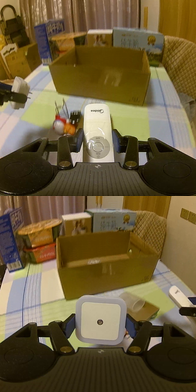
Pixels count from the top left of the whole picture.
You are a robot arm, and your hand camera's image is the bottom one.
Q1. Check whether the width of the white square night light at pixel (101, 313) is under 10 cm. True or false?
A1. true

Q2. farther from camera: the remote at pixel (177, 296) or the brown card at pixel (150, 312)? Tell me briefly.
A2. It would be the brown card.

